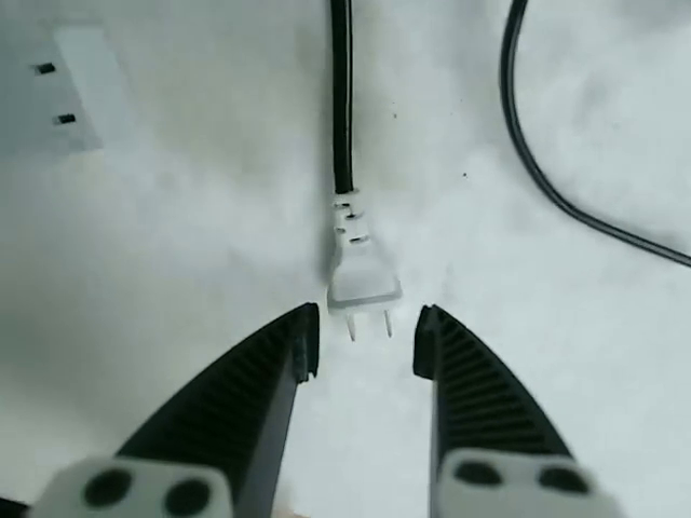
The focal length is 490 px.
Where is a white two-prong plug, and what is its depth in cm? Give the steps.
Position in the image: (365, 285)
Edges: (332, 263), (392, 268)
Size in the image = sqrt((392 - 332)**2 + (268 - 263)**2) = 60 px
Real size ~ 1.9 cm
Distance = focal length * real size / size in the image = 490 * 1.9 / 60 = 15.5 cm
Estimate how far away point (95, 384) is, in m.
0.19
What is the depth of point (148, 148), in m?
0.14
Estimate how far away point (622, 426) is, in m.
0.19
